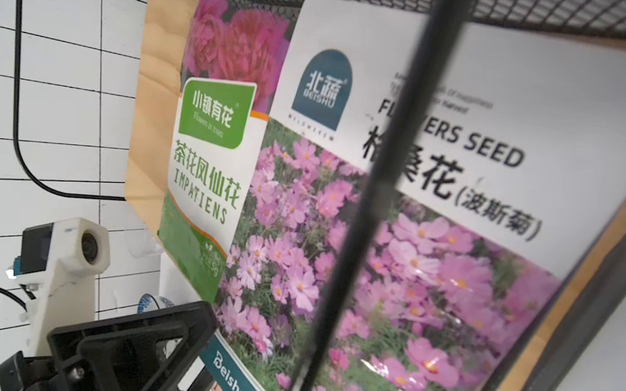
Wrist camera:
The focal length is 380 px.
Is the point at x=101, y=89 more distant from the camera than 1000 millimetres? no
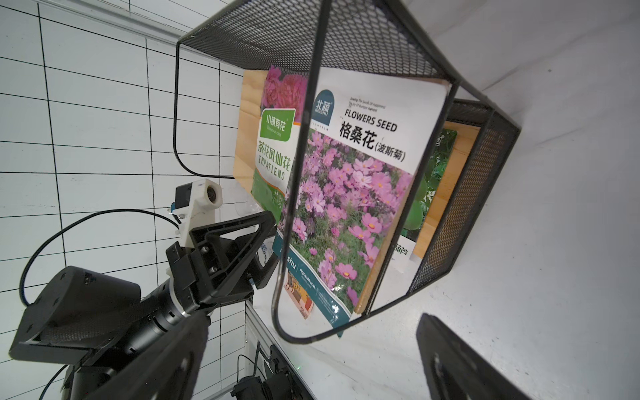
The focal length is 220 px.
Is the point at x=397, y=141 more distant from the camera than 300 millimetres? no
